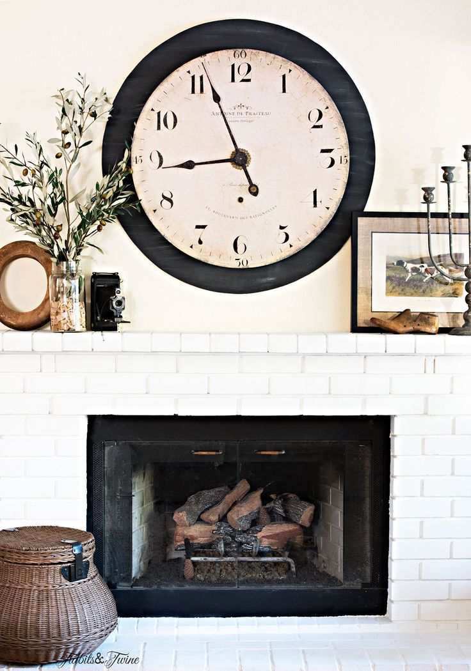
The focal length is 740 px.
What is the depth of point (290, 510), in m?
2.572
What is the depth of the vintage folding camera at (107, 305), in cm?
247.5
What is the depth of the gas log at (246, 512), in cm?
256.6
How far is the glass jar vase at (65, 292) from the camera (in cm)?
241.2
